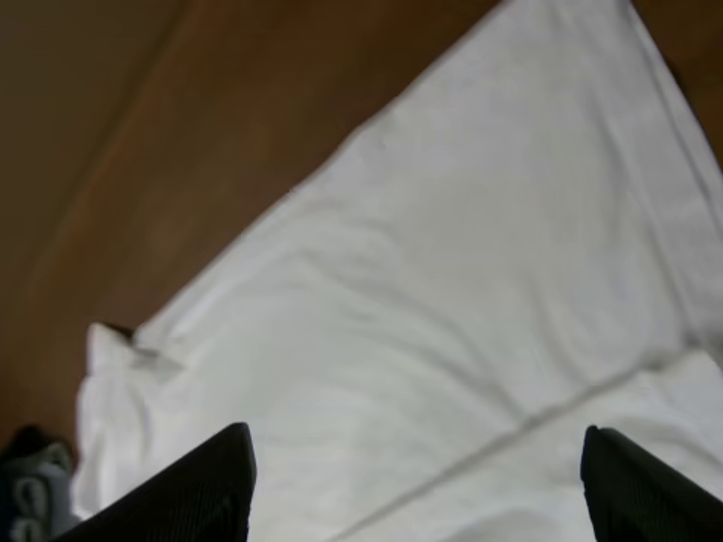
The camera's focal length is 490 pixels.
end effector lateral offset to the white fabric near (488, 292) - right: 0.033 m
the white fabric along-axis distance ahead of gripper - 0.181 m
